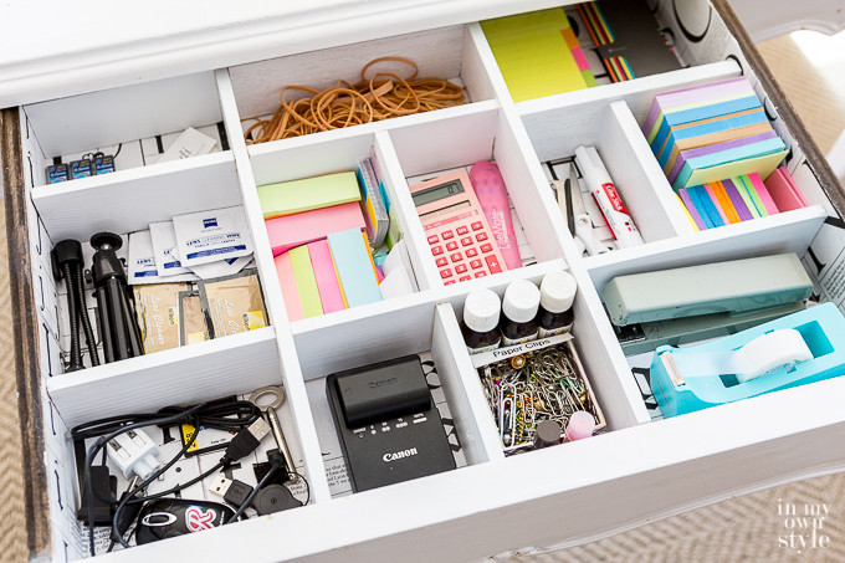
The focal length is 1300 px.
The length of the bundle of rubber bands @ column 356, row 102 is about 18cm.
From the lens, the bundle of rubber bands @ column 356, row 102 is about 106cm away.
